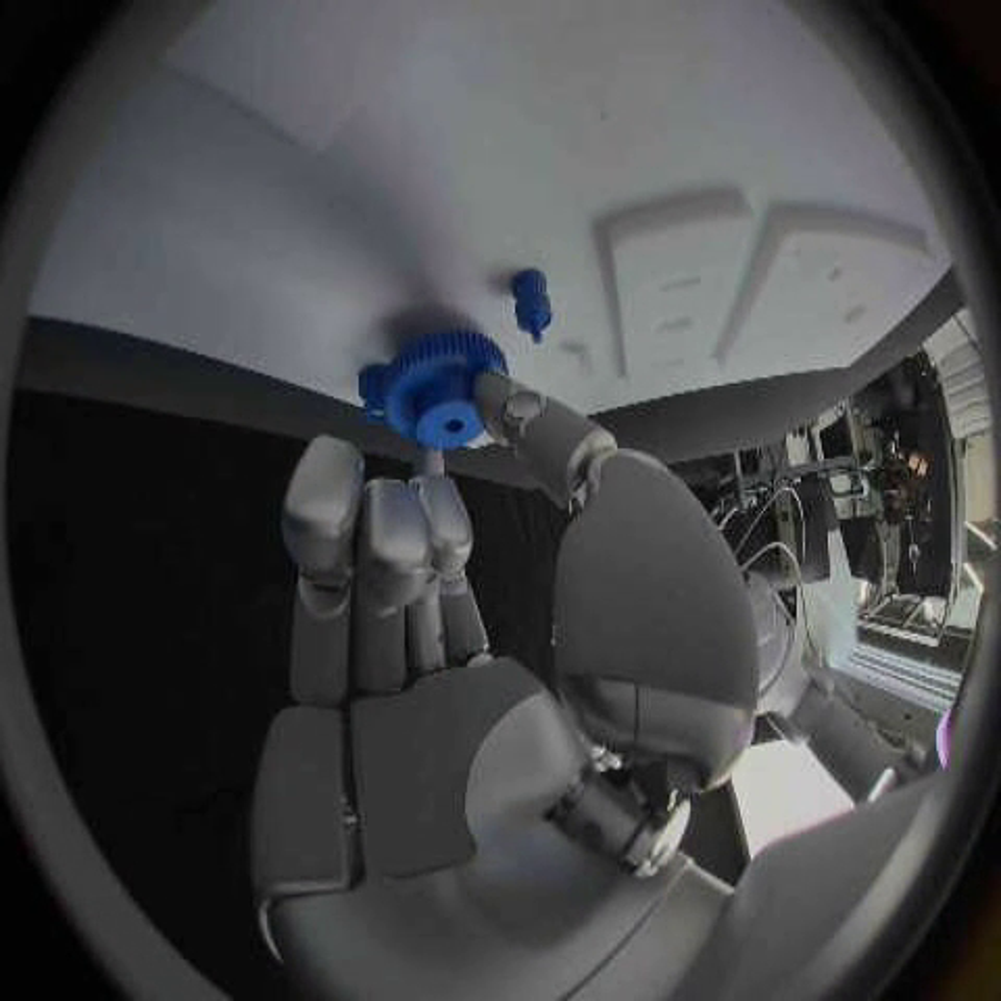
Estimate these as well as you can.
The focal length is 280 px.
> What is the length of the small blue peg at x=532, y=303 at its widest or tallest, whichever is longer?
about 0.9 inches
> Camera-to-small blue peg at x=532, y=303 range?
about 3.6 inches
